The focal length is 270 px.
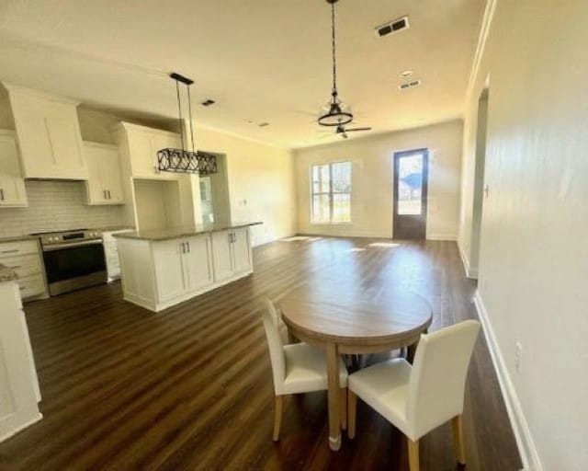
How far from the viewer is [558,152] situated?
111 centimetres

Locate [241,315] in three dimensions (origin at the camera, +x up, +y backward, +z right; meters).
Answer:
(-0.94, -3.15, -0.62)

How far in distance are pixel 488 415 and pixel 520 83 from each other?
2.02 meters

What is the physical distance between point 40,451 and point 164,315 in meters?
1.72

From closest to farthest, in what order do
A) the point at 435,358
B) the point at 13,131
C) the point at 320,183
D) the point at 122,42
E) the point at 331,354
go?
the point at 435,358 → the point at 331,354 → the point at 122,42 → the point at 13,131 → the point at 320,183

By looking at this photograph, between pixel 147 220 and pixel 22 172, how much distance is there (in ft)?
7.12

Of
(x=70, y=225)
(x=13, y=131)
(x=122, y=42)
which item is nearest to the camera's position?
(x=122, y=42)

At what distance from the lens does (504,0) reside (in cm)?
205

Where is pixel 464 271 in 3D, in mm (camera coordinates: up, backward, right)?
(-584, -4332, 2744)

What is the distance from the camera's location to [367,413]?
1666 mm

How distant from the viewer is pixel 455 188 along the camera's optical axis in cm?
682

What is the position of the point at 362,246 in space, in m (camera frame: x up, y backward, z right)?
(-0.29, -6.71, 1.71)

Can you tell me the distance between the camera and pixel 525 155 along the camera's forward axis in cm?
153

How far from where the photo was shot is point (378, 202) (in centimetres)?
794

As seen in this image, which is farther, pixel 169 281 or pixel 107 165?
pixel 107 165

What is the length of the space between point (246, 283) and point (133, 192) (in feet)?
9.26

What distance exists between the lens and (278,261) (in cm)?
564

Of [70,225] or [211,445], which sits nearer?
[211,445]

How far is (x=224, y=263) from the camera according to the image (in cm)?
429

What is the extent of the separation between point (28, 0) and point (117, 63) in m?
1.06

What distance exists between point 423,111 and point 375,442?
6.08 metres

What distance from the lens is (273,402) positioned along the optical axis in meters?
1.80

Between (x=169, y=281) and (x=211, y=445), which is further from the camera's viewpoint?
(x=169, y=281)
